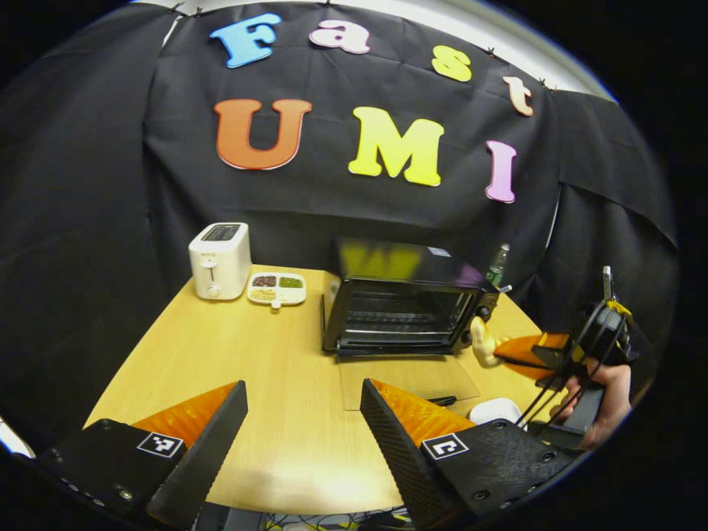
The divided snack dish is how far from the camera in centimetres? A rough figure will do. about 63 cm
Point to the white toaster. <219, 260>
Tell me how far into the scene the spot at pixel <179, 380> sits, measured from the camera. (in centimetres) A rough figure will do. about 31 cm
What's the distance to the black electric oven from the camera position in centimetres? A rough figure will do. about 55 cm
